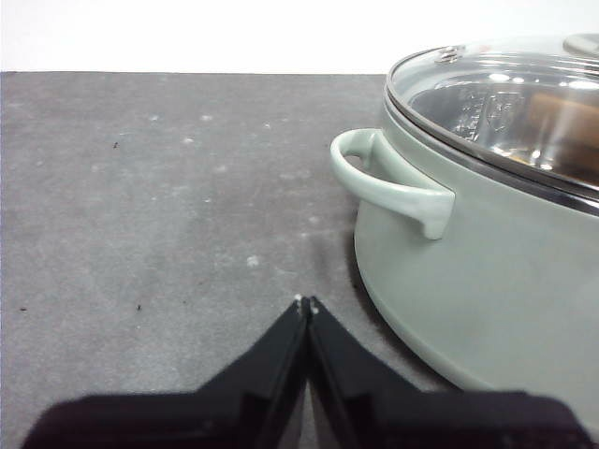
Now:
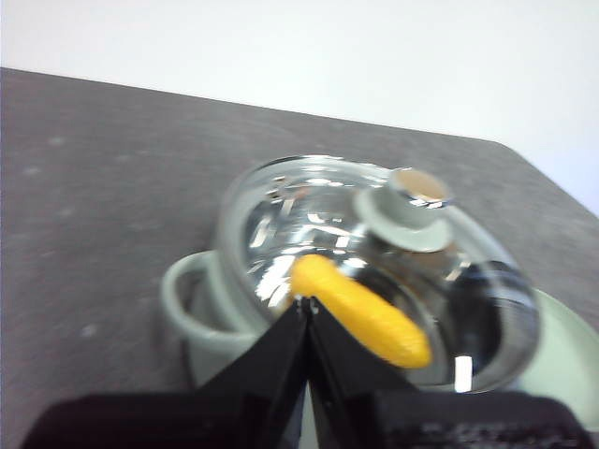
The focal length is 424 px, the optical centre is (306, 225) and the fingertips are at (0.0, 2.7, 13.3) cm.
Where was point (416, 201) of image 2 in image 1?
out of view
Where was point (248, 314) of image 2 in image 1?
[441, 170]
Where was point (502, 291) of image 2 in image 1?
out of view
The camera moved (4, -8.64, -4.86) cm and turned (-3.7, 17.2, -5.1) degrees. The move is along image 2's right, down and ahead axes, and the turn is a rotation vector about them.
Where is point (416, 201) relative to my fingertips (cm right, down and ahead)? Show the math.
In image 1: out of view, so can't triangulate
Depth by eye ≈ 27.0 cm
Right of the camera = (x − centre x) × depth ÷ focal length = (416 − 306) × 27.0 ÷ 424 = 7.0 cm
Down from the camera = (y − centre y) × depth ÷ focal length = (201 − 225) × 27.0 ÷ 424 = -1.5 cm
From the fingertips = (right, down, depth) − fingertips = (7.0, -1.5, 27.0) − (0.0, 2.7, 13.3) = (7.0, -4.2, 13.7) cm
Would closing now pinch that exact spot? no
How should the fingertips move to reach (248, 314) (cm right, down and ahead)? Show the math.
In image 1: (441, 170)
Lens distortion: small
With the camera's turn undone = (441, 170) rotated by (3.7, -17.2, 5.1) degrees = (315, 151)
Shift in y = 151 − 314 = -163 px
Pixels from centre = 151 − 225 = -74 px
Depth = (focal length × move down − pixels from centre × move ahead) ÷ shift = (424 × (-8.64) − (-74) × (-4.86)) ÷ (-163) = (-3663.36 − 359.64) ÷ (-163) = -4023 ÷ (-163) = 24.7 cm
Right of the camera = (x − centre x) × depth ÷ focal length = (248 − 306) × 24.7 ÷ 424 = -3.4 cm
Down from the camera = (y − centre y) × depth ÷ focal length = (314 − 225) × 24.7 ÷ 424 = 5.2 cm
From the fingertips = (right, down, depth) − fingertips = (-3.4, 5.2, 24.7) − (0.0, 2.7, 13.3) = (-3.4, 2.5, 11.4) cm
Would closing now pinch that exact spot? no
